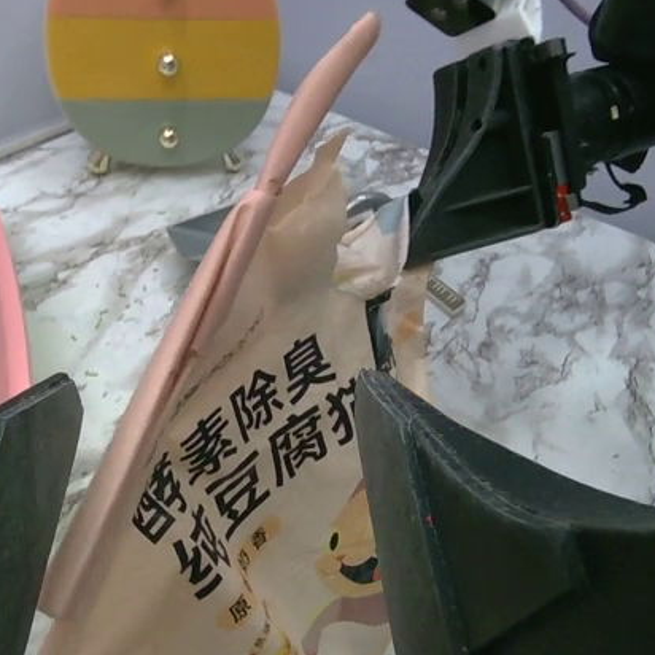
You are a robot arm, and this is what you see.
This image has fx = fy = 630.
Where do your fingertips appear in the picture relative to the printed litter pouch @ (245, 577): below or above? above
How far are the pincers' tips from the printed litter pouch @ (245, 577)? 109 millimetres
